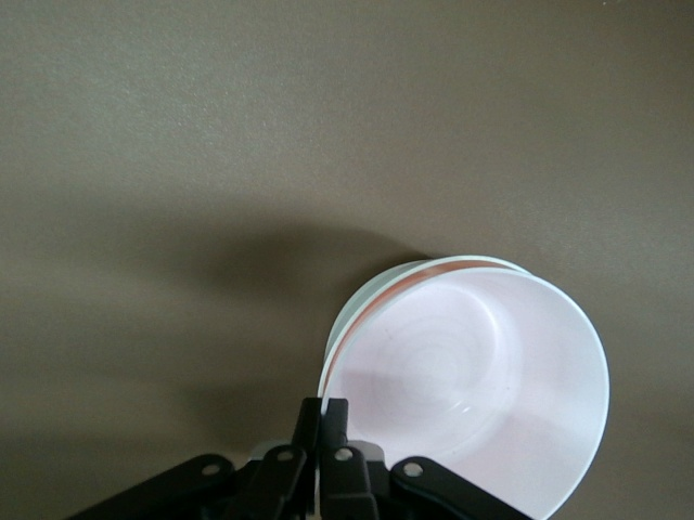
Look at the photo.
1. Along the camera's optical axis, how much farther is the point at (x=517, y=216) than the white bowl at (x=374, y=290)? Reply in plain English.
The difference in camera distance, the point at (x=517, y=216) minus the white bowl at (x=374, y=290), is 4.2 centimeters.
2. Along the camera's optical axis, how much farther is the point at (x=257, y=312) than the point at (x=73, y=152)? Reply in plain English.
The difference in camera distance, the point at (x=257, y=312) minus the point at (x=73, y=152), is 3.3 centimeters.
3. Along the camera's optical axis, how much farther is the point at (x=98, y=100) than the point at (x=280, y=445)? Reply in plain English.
The difference in camera distance, the point at (x=98, y=100) minus the point at (x=280, y=445), is 4.2 centimeters.
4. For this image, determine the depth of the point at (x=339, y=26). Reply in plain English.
The z-distance from the camera to the point at (x=339, y=26) is 18.0 centimeters.
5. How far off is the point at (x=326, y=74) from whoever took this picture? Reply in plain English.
The camera is separated from the point at (x=326, y=74) by 18.3 centimeters.
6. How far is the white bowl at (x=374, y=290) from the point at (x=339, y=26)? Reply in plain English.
The direct distance between the white bowl at (x=374, y=290) and the point at (x=339, y=26) works out to 11.5 centimeters.
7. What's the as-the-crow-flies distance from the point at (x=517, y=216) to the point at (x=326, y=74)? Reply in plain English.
distance from the point at (x=517, y=216) to the point at (x=326, y=74) is roughly 12.1 centimeters
